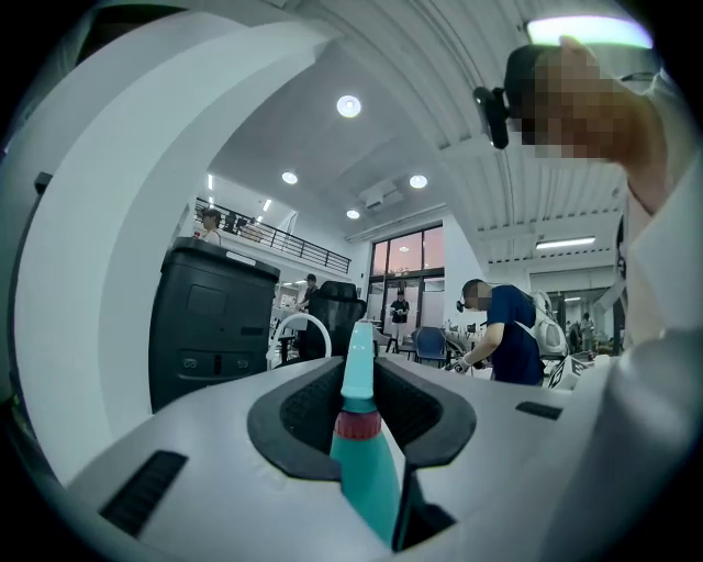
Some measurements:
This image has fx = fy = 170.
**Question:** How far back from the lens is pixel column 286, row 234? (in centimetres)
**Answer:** 572.7 centimetres.

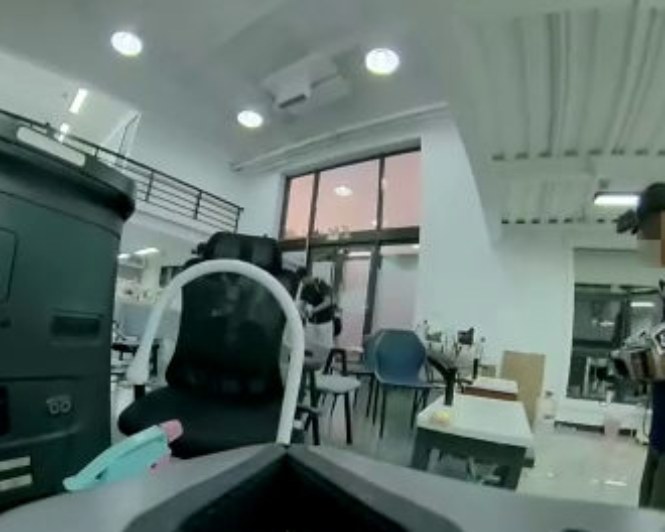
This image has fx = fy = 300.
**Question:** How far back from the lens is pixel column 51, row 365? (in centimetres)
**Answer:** 38.1 centimetres.

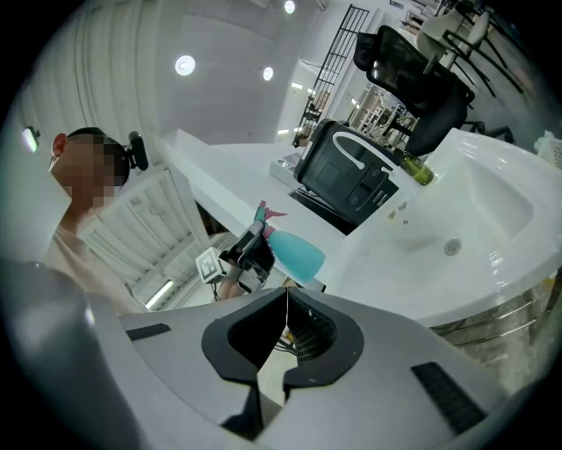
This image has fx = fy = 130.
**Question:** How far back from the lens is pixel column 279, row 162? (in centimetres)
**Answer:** 224.8 centimetres.

